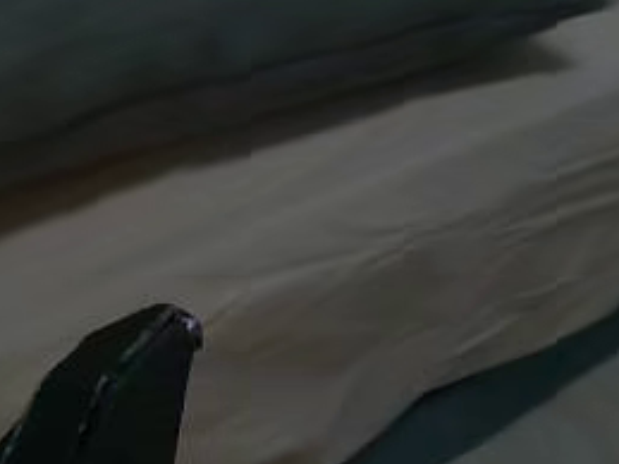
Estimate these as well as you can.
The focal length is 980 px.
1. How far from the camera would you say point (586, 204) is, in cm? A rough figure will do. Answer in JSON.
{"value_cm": 63}
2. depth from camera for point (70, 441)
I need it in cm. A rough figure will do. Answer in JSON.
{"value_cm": 8}
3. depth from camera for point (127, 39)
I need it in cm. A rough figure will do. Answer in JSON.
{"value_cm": 42}
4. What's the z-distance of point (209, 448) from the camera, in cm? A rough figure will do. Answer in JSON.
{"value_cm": 57}
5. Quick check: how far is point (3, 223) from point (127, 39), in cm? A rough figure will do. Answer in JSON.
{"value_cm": 12}
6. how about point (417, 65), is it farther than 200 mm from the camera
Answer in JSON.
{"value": true}
